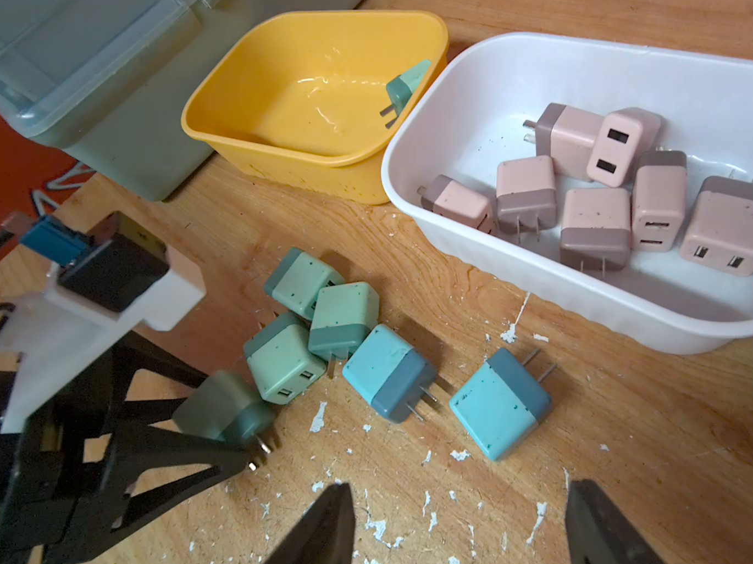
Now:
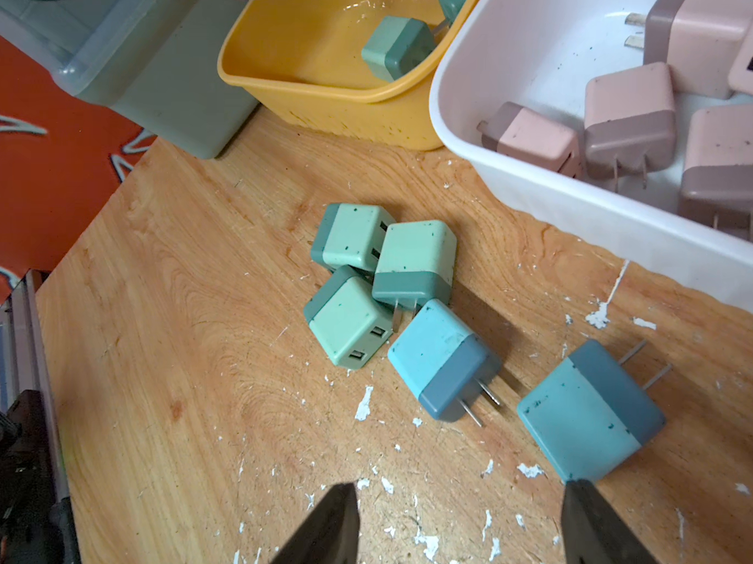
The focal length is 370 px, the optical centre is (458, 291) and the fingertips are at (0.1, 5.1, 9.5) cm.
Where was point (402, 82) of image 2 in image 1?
[359, 153]
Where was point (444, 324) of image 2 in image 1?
[391, 342]
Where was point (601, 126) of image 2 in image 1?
[507, 196]
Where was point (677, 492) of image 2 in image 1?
[563, 456]
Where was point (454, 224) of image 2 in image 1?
[398, 266]
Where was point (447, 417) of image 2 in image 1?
[395, 417]
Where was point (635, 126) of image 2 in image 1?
[529, 197]
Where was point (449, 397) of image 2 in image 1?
[396, 400]
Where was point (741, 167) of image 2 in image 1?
[595, 229]
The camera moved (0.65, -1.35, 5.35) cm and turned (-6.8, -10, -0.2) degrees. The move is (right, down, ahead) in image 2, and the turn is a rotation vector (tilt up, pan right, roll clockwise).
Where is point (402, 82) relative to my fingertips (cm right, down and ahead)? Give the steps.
Same point in image 1: (359, 153)
Lens distortion: small, but non-square pixels can throw off triangulation
Depth by eye ≈ 20.2 cm
Right of the camera ≈ -3.1 cm
Down from the camera ≈ -10.6 cm
From the fingertips = (right, down, depth) − fingertips = (-3.1, -10.6, 20.2) − (0.1, 5.1, 9.5) = (-3.2, -15.7, 10.7) cm
Between the fingers? no
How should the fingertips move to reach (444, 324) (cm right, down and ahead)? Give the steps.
Same point in image 1: (391, 342)
Lens distortion: small
Without the rotation = (391, 342) rotated by (6.8, 10, 0.2) degrees = (457, 297)
Shift in y = 297 − 324 = -27 px
Pixels from centre = 297 − 291 = 6 px
Depth = (focal length × move down − pixels from centre × move ahead) / shift = (370 × (-1.35) − 6 × 5.35) / (-27) = (-499.5 − 32.1) / (-27) = -531.6 / (-27) = 19.7 cm
Right of the camera ≈ -0.7 cm
Down from the camera ≈ 1.6 cm
From the fingertips = (right, down, depth) − fingertips = (-0.7, 1.6, 19.7) − (0.1, 5.1, 9.5) = (-0.8, -3.5, 10.2) cm
Between the fingers? no
